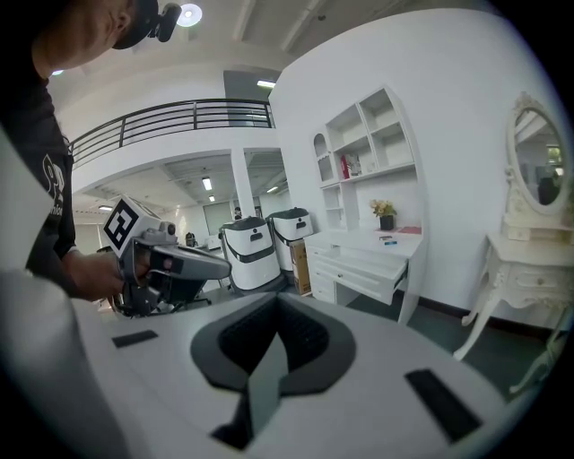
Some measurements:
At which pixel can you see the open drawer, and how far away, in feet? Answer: <371, 266>, 2.6 feet
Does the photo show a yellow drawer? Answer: no
